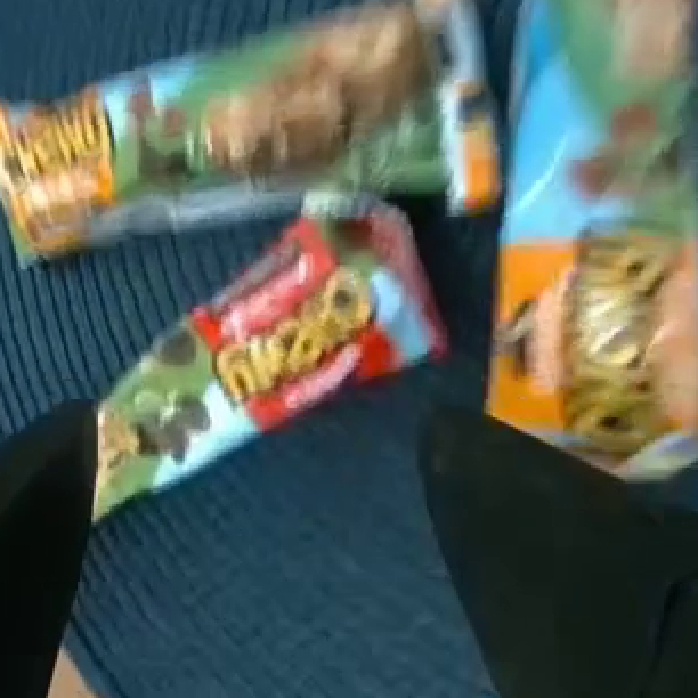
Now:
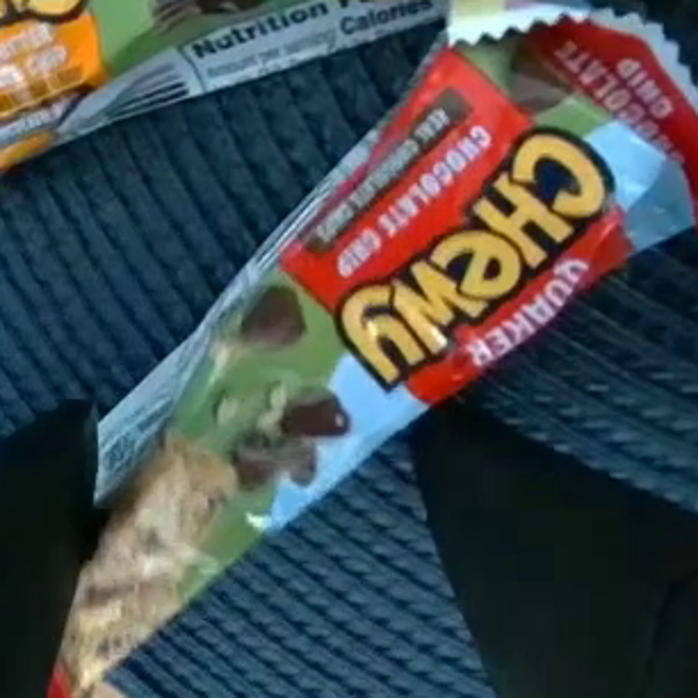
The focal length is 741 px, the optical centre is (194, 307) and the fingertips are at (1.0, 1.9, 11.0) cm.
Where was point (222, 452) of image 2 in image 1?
[133, 425]
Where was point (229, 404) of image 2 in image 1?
[142, 396]
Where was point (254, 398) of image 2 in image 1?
[157, 395]
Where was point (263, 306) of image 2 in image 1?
[174, 342]
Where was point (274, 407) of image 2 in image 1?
[169, 404]
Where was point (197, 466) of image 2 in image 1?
[116, 429]
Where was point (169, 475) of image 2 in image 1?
[101, 439]
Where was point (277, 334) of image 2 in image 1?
[178, 360]
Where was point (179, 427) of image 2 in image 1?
[114, 410]
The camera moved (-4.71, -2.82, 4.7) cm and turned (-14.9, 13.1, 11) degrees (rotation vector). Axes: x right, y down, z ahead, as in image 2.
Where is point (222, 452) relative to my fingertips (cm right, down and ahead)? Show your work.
Match in image 1: (133, 425)
Lens distortion: small
Without the rotation = (133, 425) rotated by (14.9, -13.1, -11) degrees = (-36, 259)
Shift in x = -36 − 222 = -258 px
Pixels from centre = -36 − 194 = -230 px
Depth = (focal length × move right − pixels from centre × move ahead) ÷ shift = (741 × (-4.71) − (-230) × 4.7) ÷ (-258) = (-3490.11 − (-1081)) ÷ (-258) = -2409.11 ÷ (-258) = 9.3 cm
Right of the camera = (x − centre x) × depth ÷ focal length = (222 − 194) × 9.3 ÷ 741 = 0.4 cm
Down from the camera = (y − centre y) × depth ÷ focal length = (452 − 307) × 9.3 ÷ 741 = 1.8 cm
Offset = (right, down, depth) − fingertips = (0.4, 1.8, 9.3) − (1.0, 1.9, 11.0) = (-0.6, -0.1, -1.7) cm
If I closed now, would that point be between the fingertips? yes
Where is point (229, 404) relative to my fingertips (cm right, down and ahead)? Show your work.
Match in image 1: (142, 396)
Lens distortion: small
Without the rotation = (142, 396) rotated by (14.9, -13.1, -11) degrees = (-34, 228)
Shift in x = -34 − 229 = -263 px
Pixels from centre = -34 − 194 = -228 px
Depth = (focal length × move right − pixels from centre × move ahead) ÷ shift = (741 × (-4.71) − (-228) × 4.7) ÷ (-263) = (-3490.11 − (-1071.6)) ÷ (-263) = -2418.51 ÷ (-263) = 9.2 cm
Right of the camera = (x − centre x) × depth ÷ focal length = (229 − 194) × 9.2 ÷ 741 = 0.4 cm
Down from the camera = (y − centre y) × depth ÷ focal length = (404 − 307) × 9.2 ÷ 741 = 1.2 cm
Offset = (right, down, depth) − fingertips = (0.4, 1.2, 9.2) − (1.0, 1.9, 11.0) = (-0.6, -0.7, -1.8) cm
If I closed now, would that point be between the fingertips? maybe
